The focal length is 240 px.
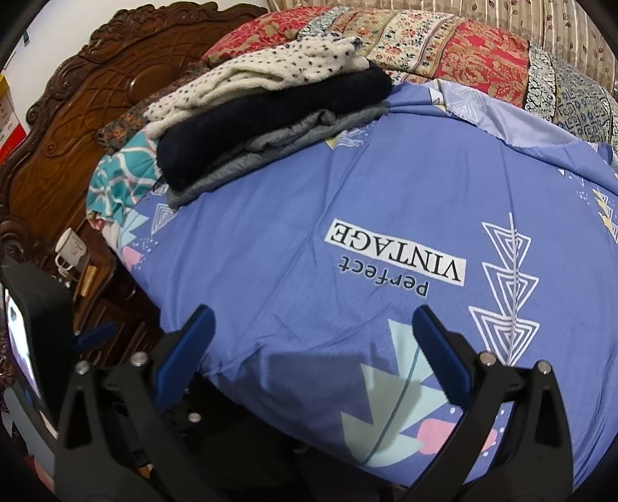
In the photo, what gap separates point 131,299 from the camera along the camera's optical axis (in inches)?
18.20

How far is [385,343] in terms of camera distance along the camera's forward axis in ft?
0.674

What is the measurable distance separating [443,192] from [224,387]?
1.210 feet

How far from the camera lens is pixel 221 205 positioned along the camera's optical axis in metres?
0.374

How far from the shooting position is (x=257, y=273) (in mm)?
275

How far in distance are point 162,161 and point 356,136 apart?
0.357 metres

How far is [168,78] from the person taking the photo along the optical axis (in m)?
0.662

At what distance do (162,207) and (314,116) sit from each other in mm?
360

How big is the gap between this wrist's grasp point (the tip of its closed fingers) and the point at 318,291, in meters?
0.119

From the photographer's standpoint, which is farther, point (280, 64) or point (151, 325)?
point (151, 325)

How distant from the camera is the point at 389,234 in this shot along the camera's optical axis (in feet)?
0.899

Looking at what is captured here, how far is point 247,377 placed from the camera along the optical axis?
0.208m

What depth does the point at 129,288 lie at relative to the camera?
45.6 centimetres

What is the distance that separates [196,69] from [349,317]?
37.81 inches

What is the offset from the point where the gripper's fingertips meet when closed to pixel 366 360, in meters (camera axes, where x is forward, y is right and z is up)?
(0.071, 0.050, -0.072)

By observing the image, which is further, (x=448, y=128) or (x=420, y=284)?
(x=448, y=128)

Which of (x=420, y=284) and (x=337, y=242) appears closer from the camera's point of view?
(x=420, y=284)

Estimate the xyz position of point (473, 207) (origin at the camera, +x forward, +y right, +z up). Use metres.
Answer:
(0.270, 0.220, 0.050)

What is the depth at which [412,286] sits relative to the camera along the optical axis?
0.232 metres

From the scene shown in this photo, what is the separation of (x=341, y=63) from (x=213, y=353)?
1.567 feet

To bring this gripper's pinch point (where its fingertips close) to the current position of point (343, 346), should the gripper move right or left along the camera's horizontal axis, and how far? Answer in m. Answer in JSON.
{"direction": "right", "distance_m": 0.028}

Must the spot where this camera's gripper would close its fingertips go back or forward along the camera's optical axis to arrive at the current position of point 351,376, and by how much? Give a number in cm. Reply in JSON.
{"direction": "forward", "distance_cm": 6.4}

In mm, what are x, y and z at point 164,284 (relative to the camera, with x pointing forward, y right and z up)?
(306, -223, -60)

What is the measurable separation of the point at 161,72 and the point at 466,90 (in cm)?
104.1

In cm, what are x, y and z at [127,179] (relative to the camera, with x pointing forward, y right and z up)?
(42.4, -43.9, 15.3)

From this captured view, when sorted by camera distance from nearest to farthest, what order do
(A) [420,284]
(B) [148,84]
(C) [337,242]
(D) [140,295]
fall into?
(A) [420,284], (C) [337,242], (D) [140,295], (B) [148,84]

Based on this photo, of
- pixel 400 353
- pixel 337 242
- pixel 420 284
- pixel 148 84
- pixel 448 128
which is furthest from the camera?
pixel 148 84
